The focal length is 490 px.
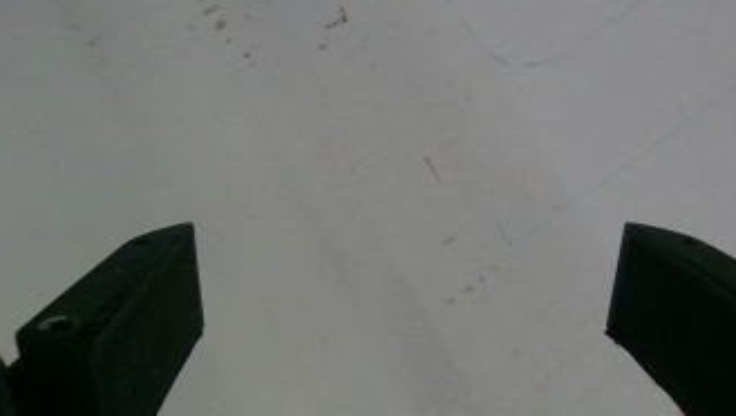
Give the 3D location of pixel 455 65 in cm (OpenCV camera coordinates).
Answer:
(4.8, -7.9, 27.2)

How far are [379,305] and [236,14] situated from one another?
0.175 metres

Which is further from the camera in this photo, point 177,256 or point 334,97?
point 334,97

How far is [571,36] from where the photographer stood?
279 mm

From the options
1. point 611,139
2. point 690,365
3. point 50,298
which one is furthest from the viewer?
point 611,139

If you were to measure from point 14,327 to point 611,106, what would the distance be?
13.31 inches

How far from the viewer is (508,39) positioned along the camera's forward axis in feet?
0.906

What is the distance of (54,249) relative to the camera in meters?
0.243

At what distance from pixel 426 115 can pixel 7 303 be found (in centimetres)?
23.7

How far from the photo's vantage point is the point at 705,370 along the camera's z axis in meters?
0.074

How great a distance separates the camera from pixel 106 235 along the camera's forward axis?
24.6cm

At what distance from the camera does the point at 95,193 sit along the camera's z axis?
0.815 ft

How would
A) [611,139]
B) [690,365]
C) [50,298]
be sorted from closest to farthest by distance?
[690,365] → [50,298] → [611,139]

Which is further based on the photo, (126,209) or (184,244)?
(126,209)

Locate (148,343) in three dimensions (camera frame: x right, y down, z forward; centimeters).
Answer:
(-3.3, 2.1, 7.3)

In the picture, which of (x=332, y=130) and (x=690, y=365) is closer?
(x=690, y=365)

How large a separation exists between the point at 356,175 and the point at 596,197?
0.132 meters

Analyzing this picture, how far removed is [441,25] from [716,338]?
237 millimetres

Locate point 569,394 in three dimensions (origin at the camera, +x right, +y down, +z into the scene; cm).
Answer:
(10.6, 9.8, 25.4)

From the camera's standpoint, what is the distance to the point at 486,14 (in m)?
0.277

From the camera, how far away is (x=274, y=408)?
0.793 ft

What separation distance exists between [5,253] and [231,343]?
12.4 centimetres

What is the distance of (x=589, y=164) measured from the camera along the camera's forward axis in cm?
27.0
